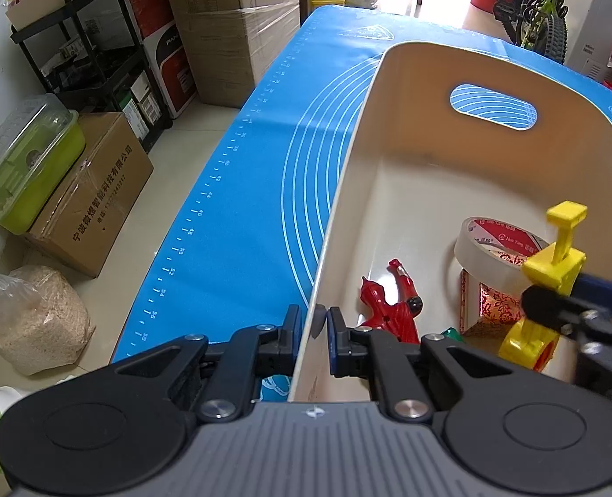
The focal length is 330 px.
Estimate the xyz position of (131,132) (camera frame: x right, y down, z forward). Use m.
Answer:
(-0.481, -0.311, 0.767)

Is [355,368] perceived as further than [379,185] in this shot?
No

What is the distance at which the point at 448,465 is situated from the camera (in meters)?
0.042

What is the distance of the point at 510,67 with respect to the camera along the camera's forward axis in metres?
0.193

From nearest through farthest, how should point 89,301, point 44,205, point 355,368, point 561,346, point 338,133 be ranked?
1. point 355,368
2. point 561,346
3. point 338,133
4. point 44,205
5. point 89,301

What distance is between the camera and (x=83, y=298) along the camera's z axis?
0.729 m

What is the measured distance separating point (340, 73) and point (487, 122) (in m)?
0.203

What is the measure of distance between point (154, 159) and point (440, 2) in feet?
5.977

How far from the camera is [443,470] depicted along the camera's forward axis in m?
0.041

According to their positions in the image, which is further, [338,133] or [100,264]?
[100,264]

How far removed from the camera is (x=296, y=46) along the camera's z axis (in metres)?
0.402

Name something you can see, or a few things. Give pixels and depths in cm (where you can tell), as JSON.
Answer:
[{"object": "cream bin", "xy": [351, 193]}, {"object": "blue-matted counter", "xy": [245, 193], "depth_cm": 28.6}]

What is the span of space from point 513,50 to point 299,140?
43.4 centimetres

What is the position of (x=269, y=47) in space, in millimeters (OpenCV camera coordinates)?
(-119, -613, 868)

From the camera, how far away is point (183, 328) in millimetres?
233

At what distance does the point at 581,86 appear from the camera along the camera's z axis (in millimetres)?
363

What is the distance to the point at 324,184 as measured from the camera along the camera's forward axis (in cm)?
28.6

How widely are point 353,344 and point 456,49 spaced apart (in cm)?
22.7
